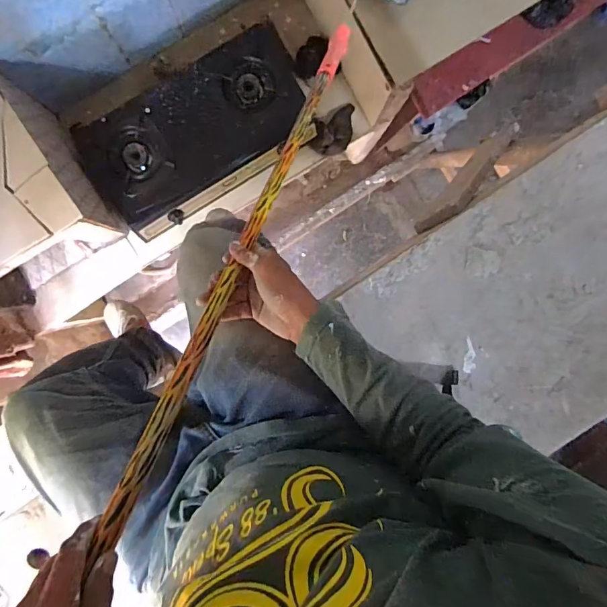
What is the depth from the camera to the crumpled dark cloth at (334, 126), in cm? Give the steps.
Opposite edges: (336, 107), (336, 155)
Physical size across the line of sight ≈ 16.4 cm
Size in the image = 155 - 107 = 48 px
Focal length ≈ 420 px
Distance from the camera = focal length * physical size / size in the image = 420 * 16.4 / 48 = 143.5 cm
